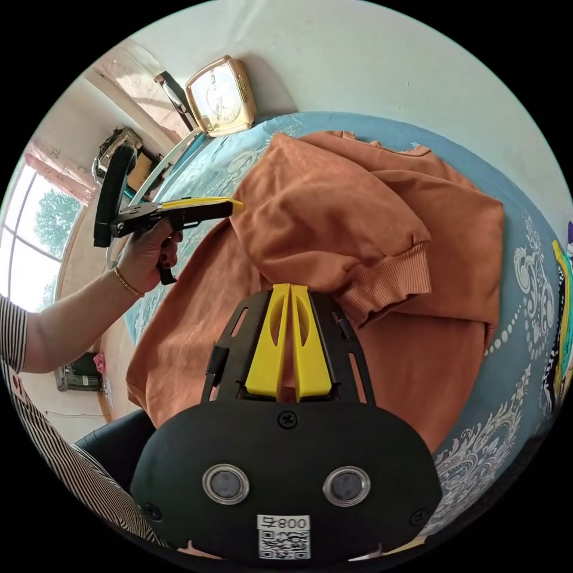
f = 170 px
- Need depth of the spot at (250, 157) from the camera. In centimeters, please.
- 46.5 cm
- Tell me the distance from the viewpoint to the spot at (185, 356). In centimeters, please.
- 31.9 cm
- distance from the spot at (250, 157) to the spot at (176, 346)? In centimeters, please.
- 62.4 cm
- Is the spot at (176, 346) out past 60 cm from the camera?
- no
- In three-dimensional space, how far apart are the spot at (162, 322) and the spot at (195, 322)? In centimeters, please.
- 11.8 cm
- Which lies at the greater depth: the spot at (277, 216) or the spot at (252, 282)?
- the spot at (252, 282)
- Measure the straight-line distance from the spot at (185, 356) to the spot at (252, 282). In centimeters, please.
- 23.1 cm
